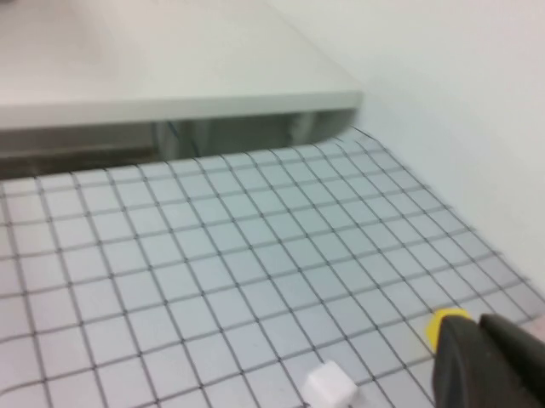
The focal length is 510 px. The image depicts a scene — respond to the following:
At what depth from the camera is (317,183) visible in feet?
2.190

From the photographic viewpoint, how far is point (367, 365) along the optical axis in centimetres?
47.4

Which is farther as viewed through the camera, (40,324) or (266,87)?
(266,87)

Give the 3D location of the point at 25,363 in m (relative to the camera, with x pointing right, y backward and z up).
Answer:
(-0.190, -0.411, -0.122)

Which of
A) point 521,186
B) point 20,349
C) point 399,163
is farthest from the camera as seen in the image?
point 399,163

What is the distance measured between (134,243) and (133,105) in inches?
7.73

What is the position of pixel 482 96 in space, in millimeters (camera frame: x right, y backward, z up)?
(259, -622, 136)

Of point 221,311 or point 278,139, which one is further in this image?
point 278,139

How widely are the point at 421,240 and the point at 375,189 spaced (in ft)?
0.319

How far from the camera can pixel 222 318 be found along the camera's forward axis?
48.3 centimetres

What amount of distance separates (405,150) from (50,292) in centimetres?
51.0

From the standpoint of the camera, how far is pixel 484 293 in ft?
1.894

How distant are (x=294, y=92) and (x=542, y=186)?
33.6 centimetres

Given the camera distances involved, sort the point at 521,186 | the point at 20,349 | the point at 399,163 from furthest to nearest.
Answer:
the point at 399,163, the point at 521,186, the point at 20,349

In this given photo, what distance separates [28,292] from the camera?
0.457 metres

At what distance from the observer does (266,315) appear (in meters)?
0.496

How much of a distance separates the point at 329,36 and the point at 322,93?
15.6 centimetres

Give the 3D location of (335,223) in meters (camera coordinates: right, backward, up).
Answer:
(0.084, -0.616, -0.016)

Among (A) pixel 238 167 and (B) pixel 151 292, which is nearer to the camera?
(B) pixel 151 292

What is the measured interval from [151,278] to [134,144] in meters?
1.121

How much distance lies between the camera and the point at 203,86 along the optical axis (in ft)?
2.223

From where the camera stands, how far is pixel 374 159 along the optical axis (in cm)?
73.9

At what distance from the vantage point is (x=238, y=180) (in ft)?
2.087
